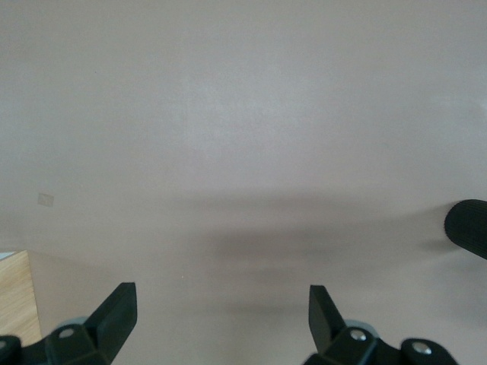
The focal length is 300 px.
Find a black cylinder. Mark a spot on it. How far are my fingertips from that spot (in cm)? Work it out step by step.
Where the fingertips would meet: at (226, 290), depth ≈ 16.4 cm
Black cylinder: at (466, 220), depth ≈ 50.6 cm
Ahead = object depth - fingertip depth = 50.6 - 16.4 = 34.2 cm
Right of the fingertips ≈ 39.4 cm
Down from the fingertips ≈ 0.5 cm
Straight-line distance = √(ahead² + right² + down²) = √(34.2² + 39.4² + 0.5²) = 52.2 cm
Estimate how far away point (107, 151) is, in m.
0.551
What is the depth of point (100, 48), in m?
0.527
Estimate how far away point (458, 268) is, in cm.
56.9
